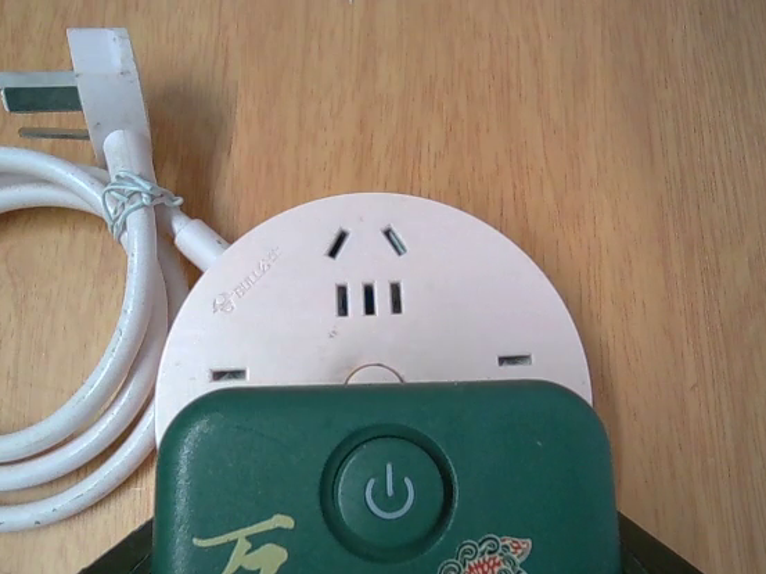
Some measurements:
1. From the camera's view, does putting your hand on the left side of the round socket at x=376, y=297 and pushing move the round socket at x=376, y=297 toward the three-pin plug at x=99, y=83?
No.
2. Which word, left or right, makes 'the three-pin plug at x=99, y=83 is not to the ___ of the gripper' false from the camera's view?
Left.
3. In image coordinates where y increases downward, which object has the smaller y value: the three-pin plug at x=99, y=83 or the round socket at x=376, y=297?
The three-pin plug.
